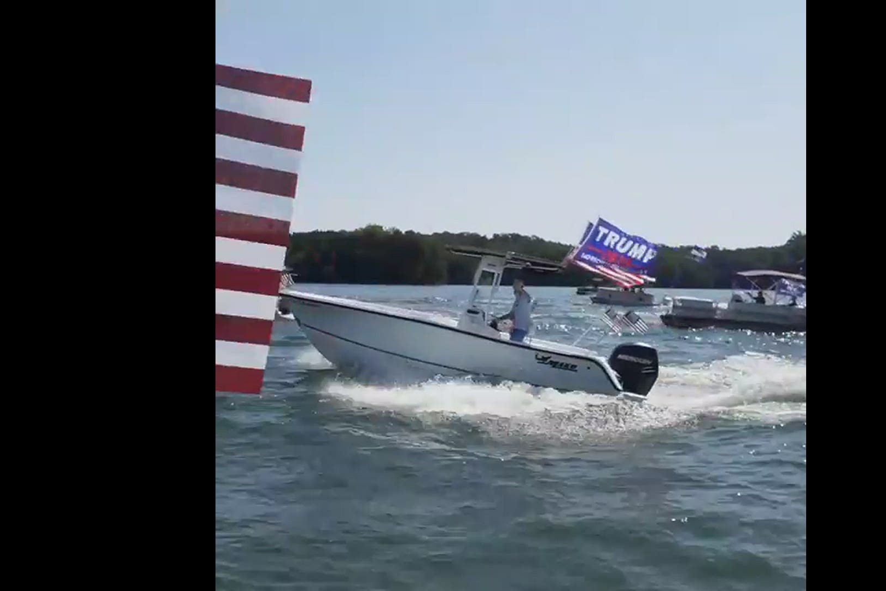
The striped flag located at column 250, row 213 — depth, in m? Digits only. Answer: 3.75
